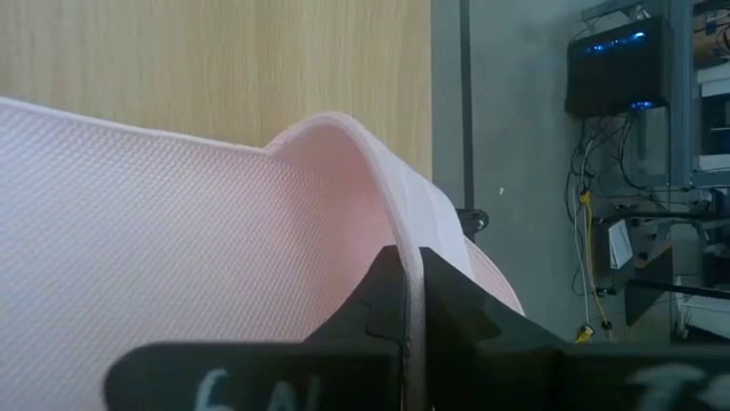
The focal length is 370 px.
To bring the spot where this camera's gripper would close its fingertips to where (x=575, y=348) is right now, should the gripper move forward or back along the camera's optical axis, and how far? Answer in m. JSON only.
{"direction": "back", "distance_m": 0.073}

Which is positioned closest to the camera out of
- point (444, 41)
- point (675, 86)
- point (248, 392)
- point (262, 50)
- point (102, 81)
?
point (248, 392)

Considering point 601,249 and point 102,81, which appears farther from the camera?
point 601,249

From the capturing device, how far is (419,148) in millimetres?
210

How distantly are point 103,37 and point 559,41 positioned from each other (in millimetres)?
2750

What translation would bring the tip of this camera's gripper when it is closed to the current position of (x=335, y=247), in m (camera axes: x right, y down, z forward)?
(-0.022, -0.001, 0.038)

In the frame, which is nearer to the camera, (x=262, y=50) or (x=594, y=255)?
(x=262, y=50)

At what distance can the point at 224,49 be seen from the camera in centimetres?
14.3

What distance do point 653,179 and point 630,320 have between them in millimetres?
1344

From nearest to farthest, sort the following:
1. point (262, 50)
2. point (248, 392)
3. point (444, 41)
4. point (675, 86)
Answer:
point (248, 392) → point (262, 50) → point (444, 41) → point (675, 86)

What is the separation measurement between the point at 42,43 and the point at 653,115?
3140 millimetres

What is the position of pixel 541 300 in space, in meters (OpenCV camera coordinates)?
(1.058, 0.580, 2.219)

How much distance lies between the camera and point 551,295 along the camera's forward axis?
2302mm

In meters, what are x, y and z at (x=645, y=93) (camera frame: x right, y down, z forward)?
(1.622, -0.640, 2.134)

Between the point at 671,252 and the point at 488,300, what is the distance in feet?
14.035

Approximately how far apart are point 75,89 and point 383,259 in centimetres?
10.9

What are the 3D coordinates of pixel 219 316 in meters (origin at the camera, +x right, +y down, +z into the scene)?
(-0.049, 0.039, 0.127)

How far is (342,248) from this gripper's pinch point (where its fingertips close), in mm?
43

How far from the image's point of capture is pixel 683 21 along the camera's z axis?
2.178 meters

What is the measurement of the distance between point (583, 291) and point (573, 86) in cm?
141.0

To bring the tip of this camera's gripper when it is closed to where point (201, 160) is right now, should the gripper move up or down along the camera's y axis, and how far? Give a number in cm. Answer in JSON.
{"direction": "up", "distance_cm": 3.4}

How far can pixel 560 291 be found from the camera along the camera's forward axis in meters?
2.381

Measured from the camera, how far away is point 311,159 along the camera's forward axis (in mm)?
147

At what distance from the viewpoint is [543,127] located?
2.210 m

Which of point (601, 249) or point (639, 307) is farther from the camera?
point (639, 307)

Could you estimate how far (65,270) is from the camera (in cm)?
10.8

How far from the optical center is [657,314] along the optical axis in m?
3.535
